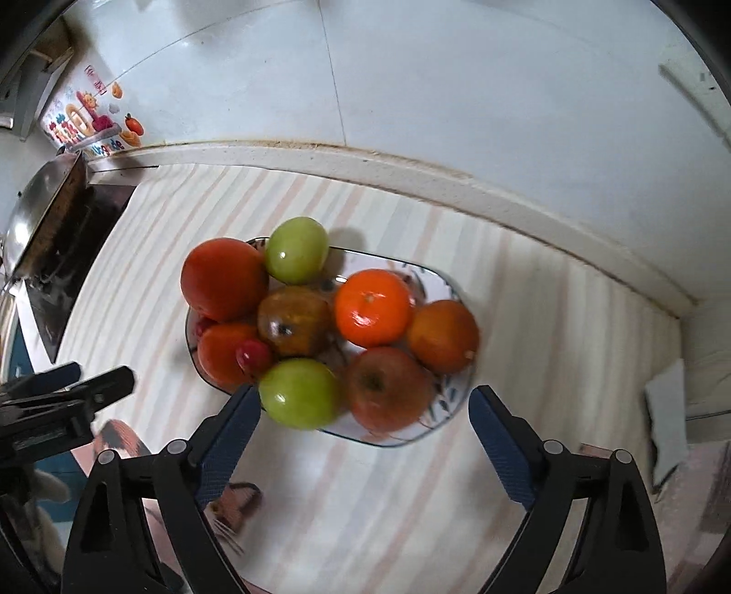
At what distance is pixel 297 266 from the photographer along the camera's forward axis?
21.9cm

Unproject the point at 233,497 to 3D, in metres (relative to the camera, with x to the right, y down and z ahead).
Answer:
(-0.129, 0.185, 0.212)

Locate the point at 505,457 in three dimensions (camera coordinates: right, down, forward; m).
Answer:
(0.048, 0.050, 0.078)

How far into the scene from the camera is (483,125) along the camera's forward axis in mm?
196

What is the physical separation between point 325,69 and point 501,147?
181 mm

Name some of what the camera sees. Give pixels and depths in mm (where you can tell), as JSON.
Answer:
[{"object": "red apple", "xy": [386, 389], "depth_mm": 174}, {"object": "grey cloth", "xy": [667, 411]}, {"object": "patterned plate", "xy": [439, 286], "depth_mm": 241}]

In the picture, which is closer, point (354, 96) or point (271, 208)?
point (354, 96)

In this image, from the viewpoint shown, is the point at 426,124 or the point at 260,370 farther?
the point at 426,124

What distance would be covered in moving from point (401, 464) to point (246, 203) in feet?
1.147

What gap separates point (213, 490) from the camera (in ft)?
0.219

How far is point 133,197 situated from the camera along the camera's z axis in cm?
38.1

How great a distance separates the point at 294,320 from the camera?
19.6 centimetres

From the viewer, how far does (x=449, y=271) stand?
0.272m

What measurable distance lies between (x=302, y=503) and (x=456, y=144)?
367 millimetres

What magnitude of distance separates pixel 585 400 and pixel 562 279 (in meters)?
0.135

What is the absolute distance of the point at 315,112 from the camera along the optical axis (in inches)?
9.77

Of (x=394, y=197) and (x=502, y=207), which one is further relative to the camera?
(x=394, y=197)

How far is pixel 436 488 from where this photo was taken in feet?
0.674
